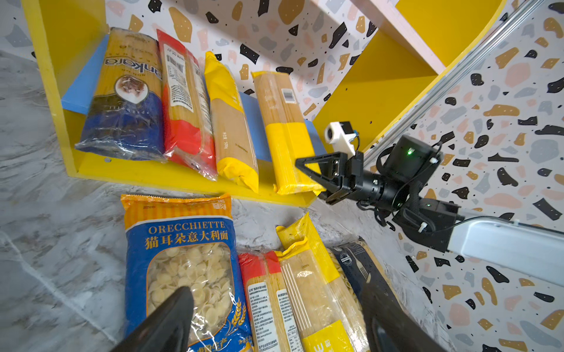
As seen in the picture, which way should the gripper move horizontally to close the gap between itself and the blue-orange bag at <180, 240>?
left
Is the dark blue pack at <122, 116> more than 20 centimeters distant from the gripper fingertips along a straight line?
yes
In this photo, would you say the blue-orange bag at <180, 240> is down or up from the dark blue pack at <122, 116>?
down
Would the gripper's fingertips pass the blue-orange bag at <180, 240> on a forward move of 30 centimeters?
yes
